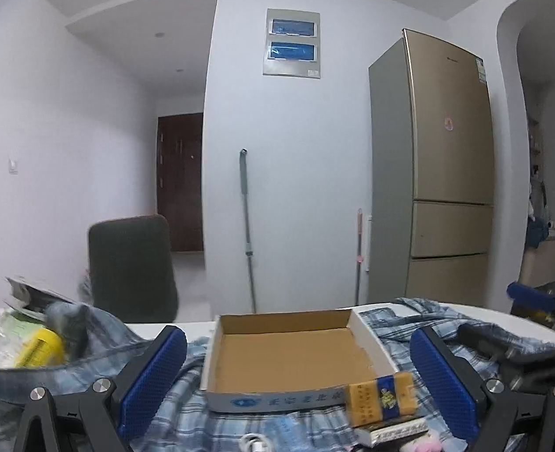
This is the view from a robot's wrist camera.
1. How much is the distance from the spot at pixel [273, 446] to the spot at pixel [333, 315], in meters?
0.275m.
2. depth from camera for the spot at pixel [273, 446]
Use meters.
0.215m.
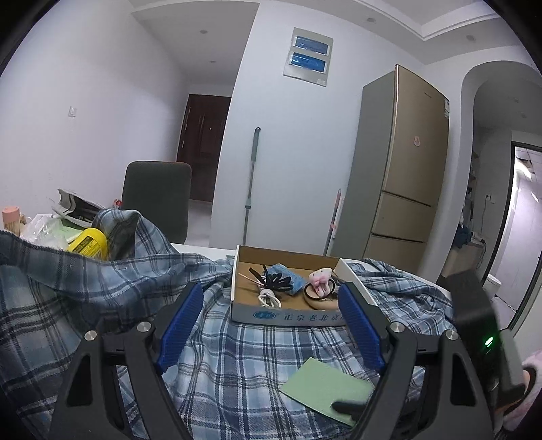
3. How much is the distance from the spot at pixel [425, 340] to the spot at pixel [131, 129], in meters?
2.806m.
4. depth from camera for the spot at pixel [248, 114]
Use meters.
1.294m.
